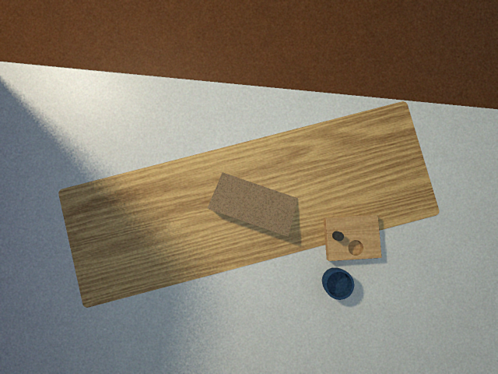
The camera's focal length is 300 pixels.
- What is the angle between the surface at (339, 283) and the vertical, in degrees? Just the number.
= 90
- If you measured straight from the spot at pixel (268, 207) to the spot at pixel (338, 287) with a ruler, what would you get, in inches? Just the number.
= 7
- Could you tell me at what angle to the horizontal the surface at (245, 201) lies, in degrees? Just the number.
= 25
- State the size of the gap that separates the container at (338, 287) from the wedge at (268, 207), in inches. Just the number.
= 3
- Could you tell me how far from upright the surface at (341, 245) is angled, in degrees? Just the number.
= 90
